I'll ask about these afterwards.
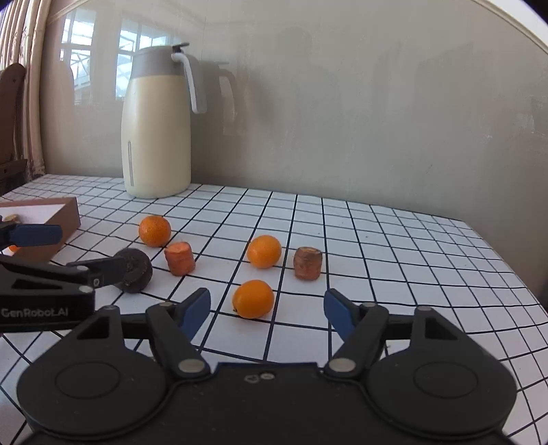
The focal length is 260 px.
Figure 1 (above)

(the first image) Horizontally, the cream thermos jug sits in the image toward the left.
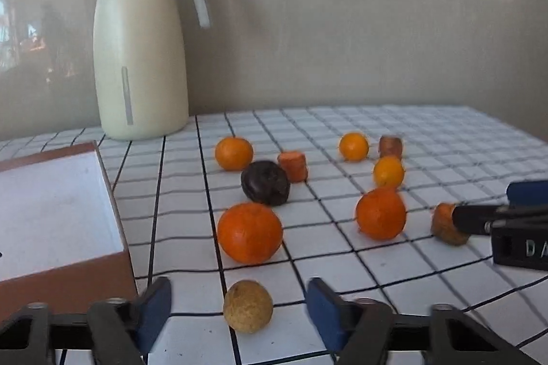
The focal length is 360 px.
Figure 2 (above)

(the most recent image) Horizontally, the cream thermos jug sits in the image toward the left.
